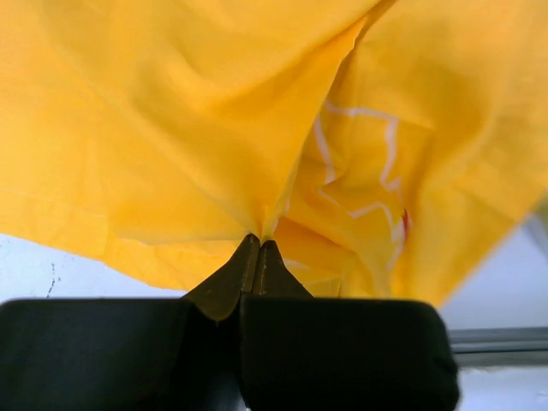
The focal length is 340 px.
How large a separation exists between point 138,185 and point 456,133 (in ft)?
0.786

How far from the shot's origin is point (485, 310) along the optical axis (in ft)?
1.101

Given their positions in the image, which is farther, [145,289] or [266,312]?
[145,289]

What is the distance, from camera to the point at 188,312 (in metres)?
0.040

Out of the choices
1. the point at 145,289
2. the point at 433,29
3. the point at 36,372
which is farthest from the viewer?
the point at 145,289

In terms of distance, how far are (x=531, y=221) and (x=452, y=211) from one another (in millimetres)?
123

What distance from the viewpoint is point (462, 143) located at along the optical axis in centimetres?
23.1

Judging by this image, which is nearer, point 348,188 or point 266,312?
point 266,312

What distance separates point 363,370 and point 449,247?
0.839 ft

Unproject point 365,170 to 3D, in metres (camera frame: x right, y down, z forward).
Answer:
(0.068, -0.028, 0.249)

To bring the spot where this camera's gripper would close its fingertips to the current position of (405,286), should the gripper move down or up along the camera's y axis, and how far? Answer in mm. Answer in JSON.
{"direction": "down", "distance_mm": 45}

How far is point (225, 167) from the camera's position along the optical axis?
23.8 centimetres

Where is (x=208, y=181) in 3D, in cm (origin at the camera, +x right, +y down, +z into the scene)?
(-4.7, -2.0, 24.0)

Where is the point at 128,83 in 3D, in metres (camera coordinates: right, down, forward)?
(-0.103, -0.088, 0.235)

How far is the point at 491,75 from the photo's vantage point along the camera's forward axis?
215 millimetres

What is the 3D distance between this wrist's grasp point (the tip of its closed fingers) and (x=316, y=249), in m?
0.111

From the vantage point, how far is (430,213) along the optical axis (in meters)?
0.247

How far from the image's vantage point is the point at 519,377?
356mm

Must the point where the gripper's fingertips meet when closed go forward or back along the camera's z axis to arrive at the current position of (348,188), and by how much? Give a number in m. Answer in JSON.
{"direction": "forward", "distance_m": 0.103}

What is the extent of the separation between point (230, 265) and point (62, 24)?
0.237m

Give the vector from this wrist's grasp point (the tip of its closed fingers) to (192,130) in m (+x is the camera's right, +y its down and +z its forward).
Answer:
(-0.052, -0.072, 0.089)

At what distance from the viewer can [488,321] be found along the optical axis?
13.39 inches

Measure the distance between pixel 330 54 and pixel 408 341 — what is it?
0.734ft

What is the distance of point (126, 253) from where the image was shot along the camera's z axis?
290 mm

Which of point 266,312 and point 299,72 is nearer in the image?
point 266,312

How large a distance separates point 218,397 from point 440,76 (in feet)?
0.779

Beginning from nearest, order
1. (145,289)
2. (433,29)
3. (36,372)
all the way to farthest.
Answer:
(36,372) → (433,29) → (145,289)
